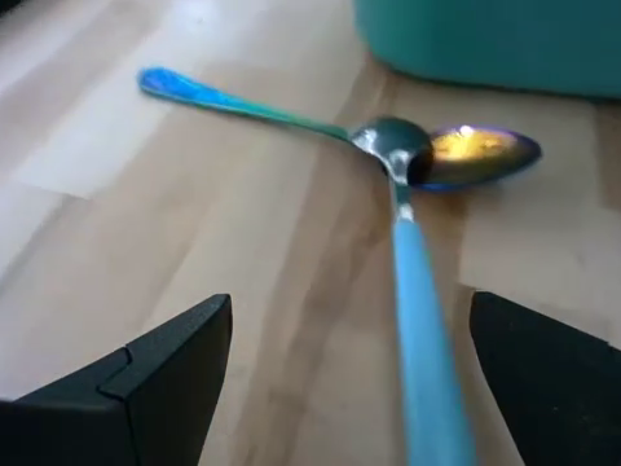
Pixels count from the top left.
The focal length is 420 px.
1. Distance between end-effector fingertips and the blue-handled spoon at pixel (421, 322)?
The fingertips are 1.9 cm from the blue-handled spoon at pixel (421, 322).
